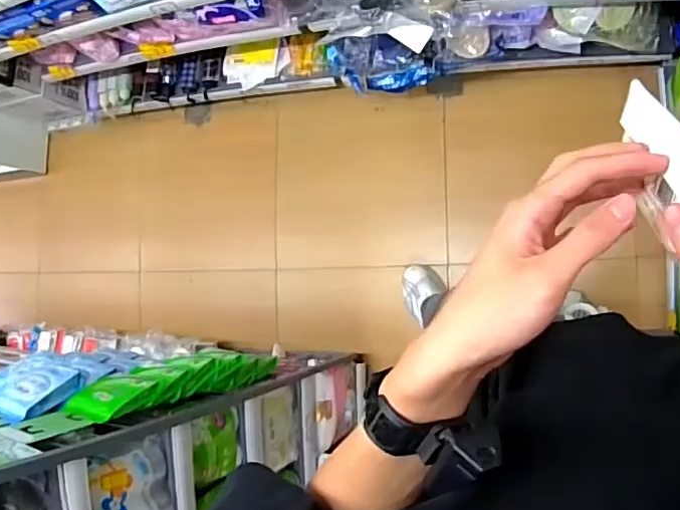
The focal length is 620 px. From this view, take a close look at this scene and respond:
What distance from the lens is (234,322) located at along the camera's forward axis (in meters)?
1.809

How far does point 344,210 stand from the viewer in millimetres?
1701

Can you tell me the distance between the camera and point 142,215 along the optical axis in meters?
1.931

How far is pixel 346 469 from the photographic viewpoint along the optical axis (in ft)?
1.387

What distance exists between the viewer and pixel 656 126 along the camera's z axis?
34.5cm

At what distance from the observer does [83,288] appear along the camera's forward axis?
2015 mm

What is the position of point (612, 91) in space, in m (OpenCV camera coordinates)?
(0.717, -0.433, 1.495)

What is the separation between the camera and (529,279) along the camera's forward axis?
1.030ft

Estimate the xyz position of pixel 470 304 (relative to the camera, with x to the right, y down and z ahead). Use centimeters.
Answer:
(7.0, 2.7, 33.0)

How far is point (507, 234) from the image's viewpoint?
1.074ft

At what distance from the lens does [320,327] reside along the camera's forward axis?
5.692ft
